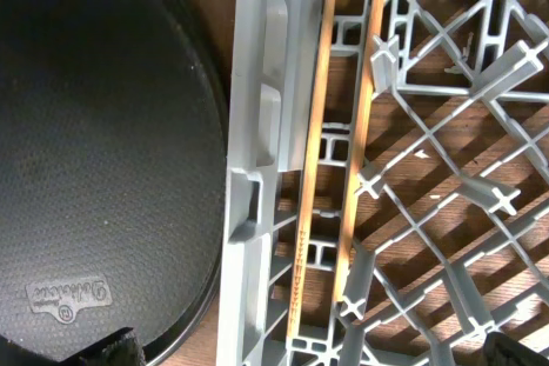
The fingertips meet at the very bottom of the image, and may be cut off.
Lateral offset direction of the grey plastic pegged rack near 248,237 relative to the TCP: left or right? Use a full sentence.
Relative to the gripper, the grey plastic pegged rack near 248,237 is on the left.
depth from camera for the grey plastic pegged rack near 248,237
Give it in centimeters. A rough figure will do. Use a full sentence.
As far as I can tell, the grey plastic pegged rack near 248,237 is 17 cm from the camera.
